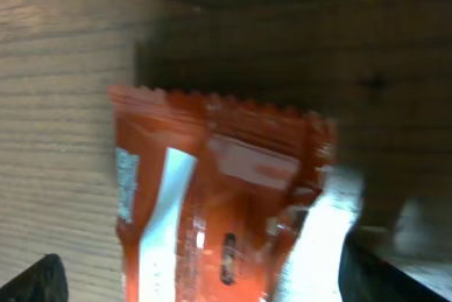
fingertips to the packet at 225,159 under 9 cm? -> Yes
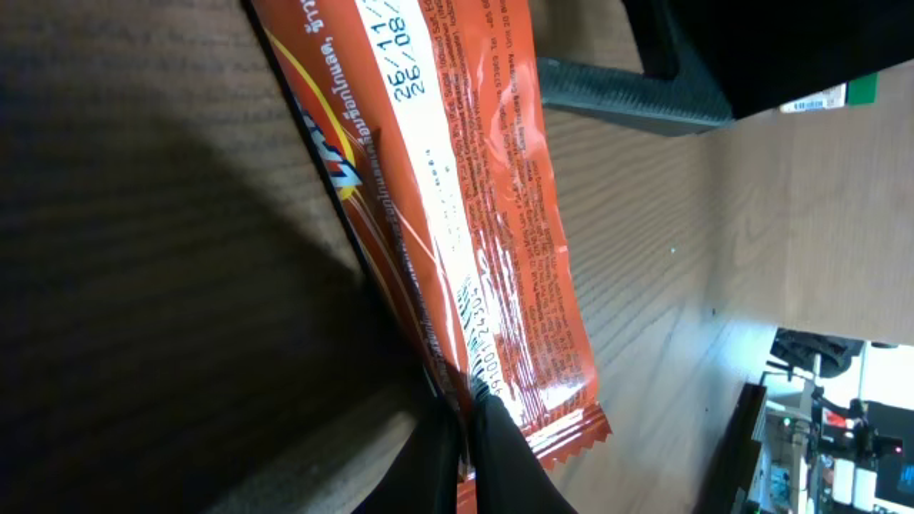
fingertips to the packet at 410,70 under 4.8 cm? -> No
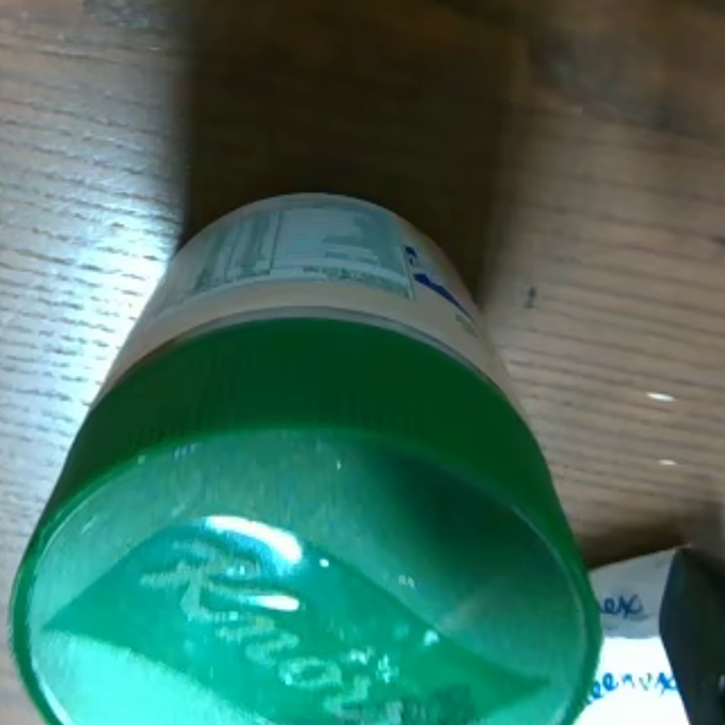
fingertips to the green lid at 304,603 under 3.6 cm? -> Yes
